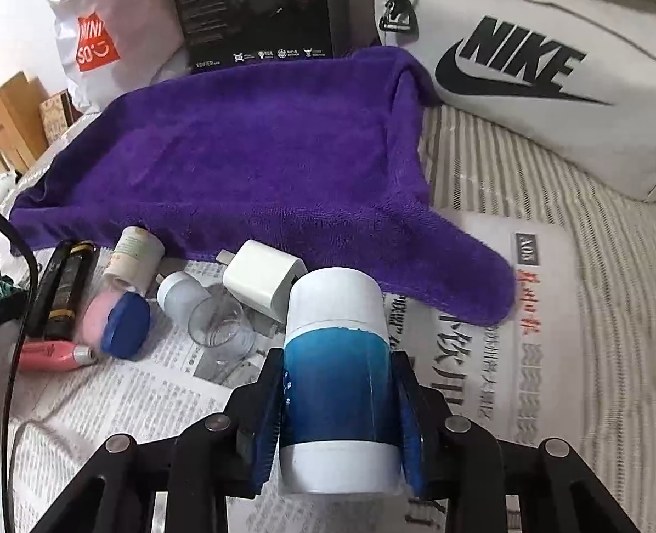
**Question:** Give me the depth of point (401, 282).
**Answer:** 150 mm or so.

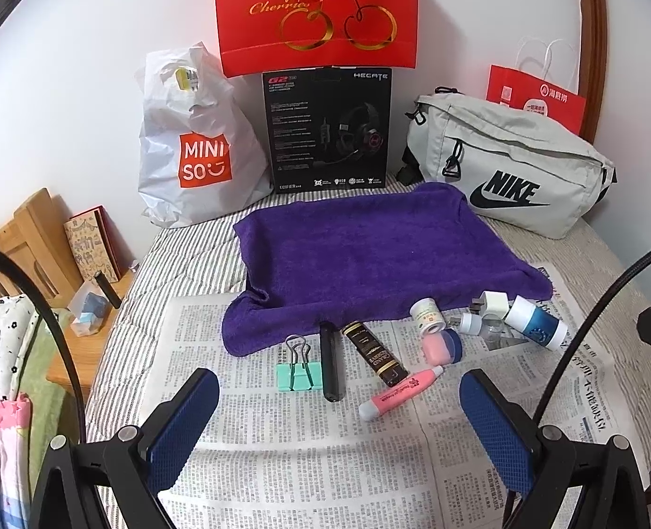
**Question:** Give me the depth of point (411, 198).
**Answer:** 442 mm or so.

